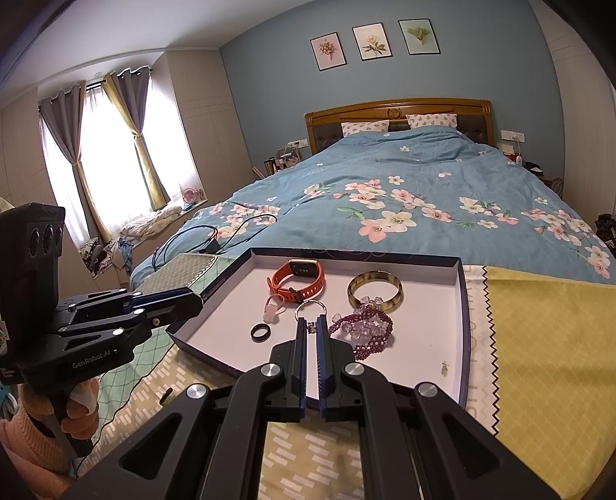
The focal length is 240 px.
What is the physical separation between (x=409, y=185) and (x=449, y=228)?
34.8cm

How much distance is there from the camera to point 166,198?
2.14 m

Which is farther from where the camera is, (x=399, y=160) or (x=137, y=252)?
(x=137, y=252)

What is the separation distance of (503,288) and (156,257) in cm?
111.4

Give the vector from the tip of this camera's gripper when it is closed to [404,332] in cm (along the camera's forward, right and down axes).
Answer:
(7.6, 8.9, 2.5)

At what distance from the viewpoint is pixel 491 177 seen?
75.4cm

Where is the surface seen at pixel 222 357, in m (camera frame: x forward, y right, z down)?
(0.227, -0.093, 0.096)

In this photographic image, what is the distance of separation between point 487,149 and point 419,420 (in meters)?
1.90

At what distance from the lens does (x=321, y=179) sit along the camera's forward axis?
0.94 m

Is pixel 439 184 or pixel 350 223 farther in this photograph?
pixel 439 184

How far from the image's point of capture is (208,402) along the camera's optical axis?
0.204 ft

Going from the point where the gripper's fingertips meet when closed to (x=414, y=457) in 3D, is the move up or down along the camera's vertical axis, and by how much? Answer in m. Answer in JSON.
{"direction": "down", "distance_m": 0.021}

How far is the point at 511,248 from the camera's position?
1.200 feet

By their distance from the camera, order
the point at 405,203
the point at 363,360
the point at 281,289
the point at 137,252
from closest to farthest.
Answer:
the point at 363,360
the point at 281,289
the point at 405,203
the point at 137,252

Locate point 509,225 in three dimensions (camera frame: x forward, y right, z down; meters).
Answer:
(0.446, 0.523, -0.108)

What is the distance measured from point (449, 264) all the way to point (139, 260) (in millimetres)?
2232

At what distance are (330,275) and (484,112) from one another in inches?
84.40

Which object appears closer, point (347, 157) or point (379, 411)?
point (379, 411)

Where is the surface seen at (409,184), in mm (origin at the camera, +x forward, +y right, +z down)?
(768, 364, -300)

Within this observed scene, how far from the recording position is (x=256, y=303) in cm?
29.1

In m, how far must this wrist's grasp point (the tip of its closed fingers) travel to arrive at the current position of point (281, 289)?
0.15

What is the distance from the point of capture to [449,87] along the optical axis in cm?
131.7

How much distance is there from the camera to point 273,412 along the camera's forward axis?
0.218 feet

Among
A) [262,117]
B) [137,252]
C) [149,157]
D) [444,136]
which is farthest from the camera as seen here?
[262,117]

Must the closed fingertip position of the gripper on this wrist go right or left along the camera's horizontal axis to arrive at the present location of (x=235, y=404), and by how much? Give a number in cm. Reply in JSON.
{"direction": "left", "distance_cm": 2.3}

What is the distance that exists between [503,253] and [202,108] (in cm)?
283.5

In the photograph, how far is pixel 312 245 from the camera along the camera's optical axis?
0.52 meters
